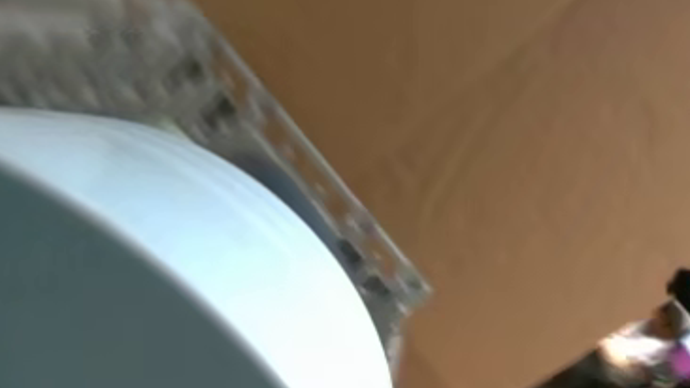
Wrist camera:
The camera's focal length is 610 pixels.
Input: which one is more distant pixel <479, 358> or pixel <229, 66>
Output: pixel <479, 358>
Input: Which is nearest the camera out of pixel <23, 89> and pixel <649, 215>?
Output: pixel <23, 89>
Input: Where along the depth axis is pixel <361, 251>, counting from the camera, in cm? Leave out the unit.
Output: 76.5
Input: What's the depth to pixel <78, 44>, in cm? Leave out the unit.
Output: 59.1
Input: how far is pixel <23, 89> from pixel <229, 66> in real life
Use cm. Leave out the unit.
Output: 24.9
Input: Distance between pixel <78, 44> and pixel <361, 251> please
Use cm. Leave out the unit.
Output: 38.0
Input: Where along the depth axis is pixel <423, 10>, counting from the camera, in cm? Leave out the unit.
Output: 78.5
